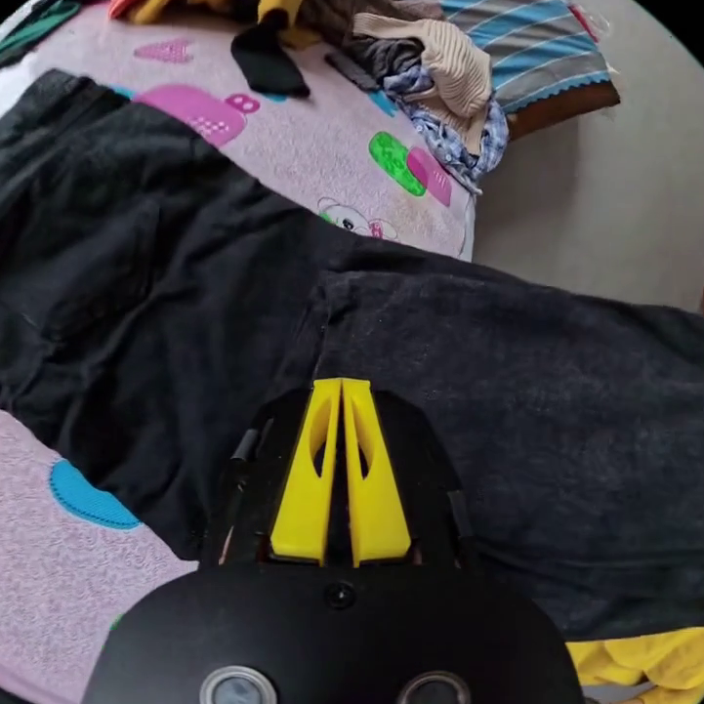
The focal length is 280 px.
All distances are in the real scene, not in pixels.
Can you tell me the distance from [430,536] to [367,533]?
0.017m

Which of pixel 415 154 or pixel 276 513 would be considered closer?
pixel 276 513

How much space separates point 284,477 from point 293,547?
2.2 centimetres

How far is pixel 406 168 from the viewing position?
363 mm

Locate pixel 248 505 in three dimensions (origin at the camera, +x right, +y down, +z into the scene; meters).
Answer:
(-0.028, 0.041, 0.064)

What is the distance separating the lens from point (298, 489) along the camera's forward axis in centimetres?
7.1

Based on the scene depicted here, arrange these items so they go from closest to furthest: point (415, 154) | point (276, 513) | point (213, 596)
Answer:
point (213, 596), point (276, 513), point (415, 154)

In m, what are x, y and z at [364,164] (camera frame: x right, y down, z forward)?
(0.018, -0.230, 0.298)

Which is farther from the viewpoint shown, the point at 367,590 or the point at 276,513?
the point at 276,513

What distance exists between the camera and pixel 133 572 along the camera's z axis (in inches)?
3.69

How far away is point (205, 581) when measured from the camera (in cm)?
3.9

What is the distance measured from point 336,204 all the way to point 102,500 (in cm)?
29.8

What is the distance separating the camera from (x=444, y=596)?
4.1 cm

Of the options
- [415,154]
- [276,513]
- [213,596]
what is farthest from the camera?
[415,154]

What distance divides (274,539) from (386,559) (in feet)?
0.094

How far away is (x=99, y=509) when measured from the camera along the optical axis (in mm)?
94

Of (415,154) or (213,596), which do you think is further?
(415,154)

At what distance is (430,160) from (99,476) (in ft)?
1.945

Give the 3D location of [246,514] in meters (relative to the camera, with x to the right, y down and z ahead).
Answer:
(-0.028, 0.043, 0.061)

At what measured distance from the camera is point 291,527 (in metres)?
0.060

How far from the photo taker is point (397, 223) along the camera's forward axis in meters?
0.312

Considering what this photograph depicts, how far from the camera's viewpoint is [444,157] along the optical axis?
0.427 meters

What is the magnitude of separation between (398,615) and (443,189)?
534mm
